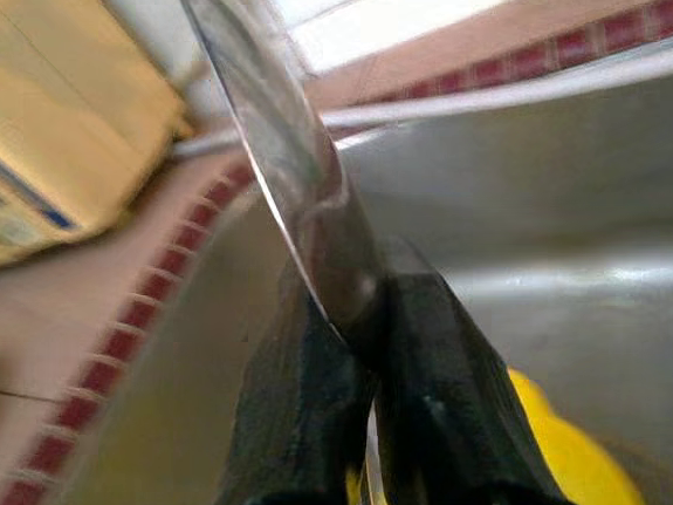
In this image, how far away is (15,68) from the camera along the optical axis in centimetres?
27.3

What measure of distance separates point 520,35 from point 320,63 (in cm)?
13.7

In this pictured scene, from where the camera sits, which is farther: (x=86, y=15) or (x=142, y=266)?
(x=86, y=15)

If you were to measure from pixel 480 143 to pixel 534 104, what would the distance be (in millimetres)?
32

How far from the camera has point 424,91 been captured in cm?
26.3

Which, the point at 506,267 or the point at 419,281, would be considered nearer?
the point at 419,281

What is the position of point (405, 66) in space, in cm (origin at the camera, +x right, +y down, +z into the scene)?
(4.4, -12.0, 29.8)

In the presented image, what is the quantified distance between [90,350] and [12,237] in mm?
117

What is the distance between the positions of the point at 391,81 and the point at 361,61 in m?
0.057

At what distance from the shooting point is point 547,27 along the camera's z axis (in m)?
0.245

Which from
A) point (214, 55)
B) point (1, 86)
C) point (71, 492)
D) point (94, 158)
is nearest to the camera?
point (214, 55)

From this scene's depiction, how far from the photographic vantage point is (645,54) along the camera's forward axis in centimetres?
20.1

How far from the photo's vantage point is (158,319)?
265 millimetres

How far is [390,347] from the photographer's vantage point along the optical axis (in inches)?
2.54

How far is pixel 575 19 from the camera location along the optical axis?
0.238m

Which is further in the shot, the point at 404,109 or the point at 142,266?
the point at 142,266

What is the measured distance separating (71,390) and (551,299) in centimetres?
28.0

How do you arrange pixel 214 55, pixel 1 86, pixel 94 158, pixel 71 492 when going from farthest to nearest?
pixel 94 158, pixel 1 86, pixel 71 492, pixel 214 55

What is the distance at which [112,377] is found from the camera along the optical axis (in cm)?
24.0

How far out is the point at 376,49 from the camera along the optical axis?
1.021ft

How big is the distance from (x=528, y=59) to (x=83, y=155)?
275 millimetres

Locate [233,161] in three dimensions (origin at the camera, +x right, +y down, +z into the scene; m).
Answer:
(-0.072, -0.064, 0.322)

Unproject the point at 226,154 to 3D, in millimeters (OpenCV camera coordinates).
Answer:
(-80, -72, 334)
